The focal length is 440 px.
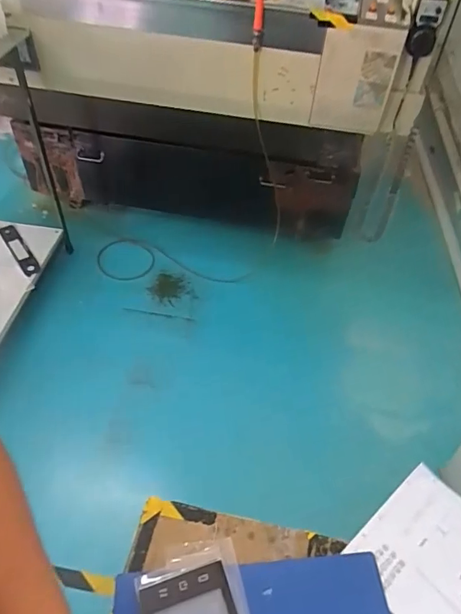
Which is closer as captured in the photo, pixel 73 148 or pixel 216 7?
pixel 216 7

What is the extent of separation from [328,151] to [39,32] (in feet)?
3.30

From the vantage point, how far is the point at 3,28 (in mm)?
1264

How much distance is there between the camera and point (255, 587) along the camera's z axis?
0.52 meters

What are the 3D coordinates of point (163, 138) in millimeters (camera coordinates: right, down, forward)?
(-242, -613, 1622)

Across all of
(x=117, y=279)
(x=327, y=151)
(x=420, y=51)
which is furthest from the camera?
(x=117, y=279)

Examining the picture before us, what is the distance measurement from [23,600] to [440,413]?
1399mm

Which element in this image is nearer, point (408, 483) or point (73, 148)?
point (408, 483)

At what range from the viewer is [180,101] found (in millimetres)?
1393

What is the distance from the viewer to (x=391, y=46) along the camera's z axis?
3.913 feet

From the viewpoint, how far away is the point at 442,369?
5.320 ft

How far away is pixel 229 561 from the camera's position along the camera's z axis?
544 millimetres

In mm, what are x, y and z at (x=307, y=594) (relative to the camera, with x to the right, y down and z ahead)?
(91, 336, 518)

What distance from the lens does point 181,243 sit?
178.0 cm

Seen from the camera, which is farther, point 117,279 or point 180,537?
point 117,279

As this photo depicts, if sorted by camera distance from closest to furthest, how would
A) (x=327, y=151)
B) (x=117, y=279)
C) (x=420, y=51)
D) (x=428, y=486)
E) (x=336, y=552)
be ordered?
(x=336, y=552)
(x=428, y=486)
(x=420, y=51)
(x=327, y=151)
(x=117, y=279)

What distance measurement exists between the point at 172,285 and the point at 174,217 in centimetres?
30.7

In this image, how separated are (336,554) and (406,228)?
156.8 cm

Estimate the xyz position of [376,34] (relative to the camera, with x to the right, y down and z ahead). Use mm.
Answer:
(394, -735, 1192)

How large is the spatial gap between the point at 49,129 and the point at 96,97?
11.48 inches

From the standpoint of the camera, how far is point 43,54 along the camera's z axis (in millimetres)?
1519

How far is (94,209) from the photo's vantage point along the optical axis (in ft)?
6.25

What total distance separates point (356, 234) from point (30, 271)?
1.19m
